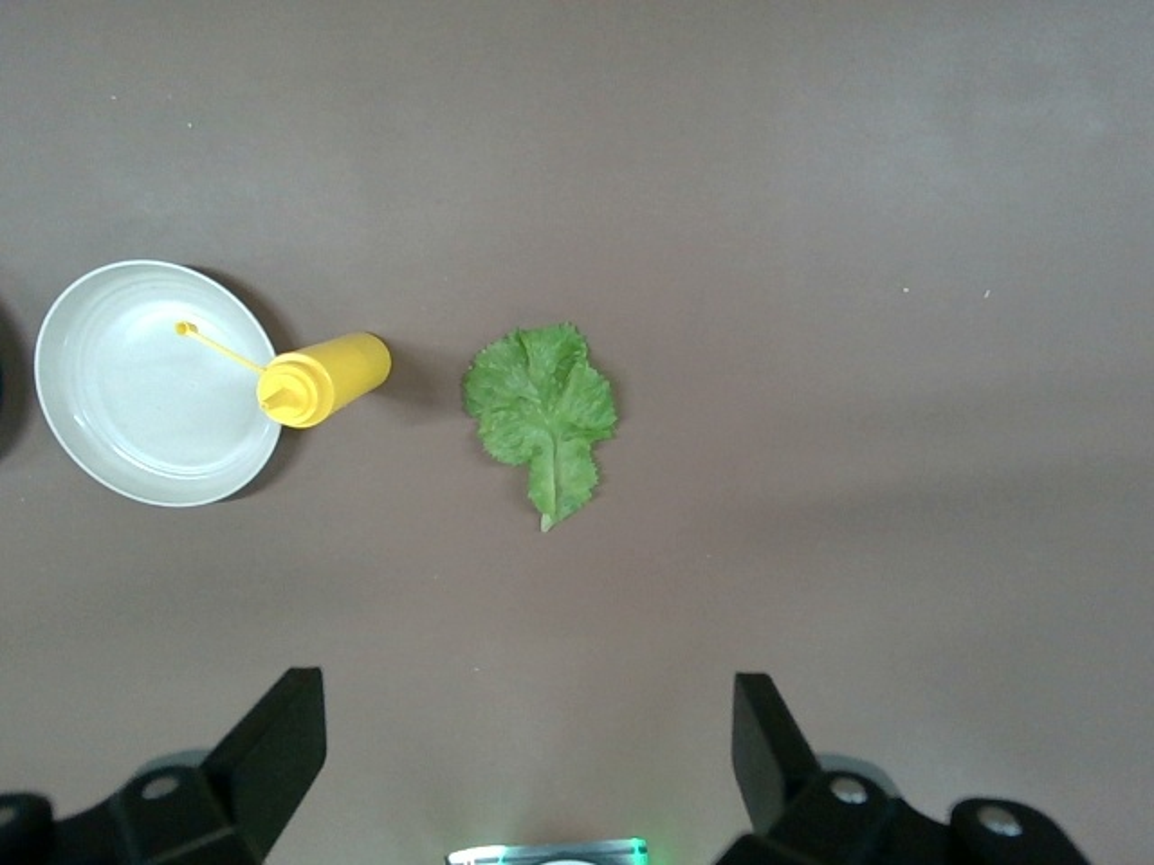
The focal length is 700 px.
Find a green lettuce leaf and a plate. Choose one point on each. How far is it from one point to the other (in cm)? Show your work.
Green lettuce leaf: at (538, 400), depth ≈ 56.0 cm
Plate: at (157, 415), depth ≈ 57.6 cm
Offset in the image plane ≈ 31.8 cm
Depth offset = 57.6 - 56.0 = 1.6 cm
Distance = √(offset in the image plane² + depth offset²) = √(31.8² + 1.6²) = 31.8 cm
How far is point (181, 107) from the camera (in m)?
0.526
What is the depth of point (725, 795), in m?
0.661
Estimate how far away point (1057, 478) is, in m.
0.585
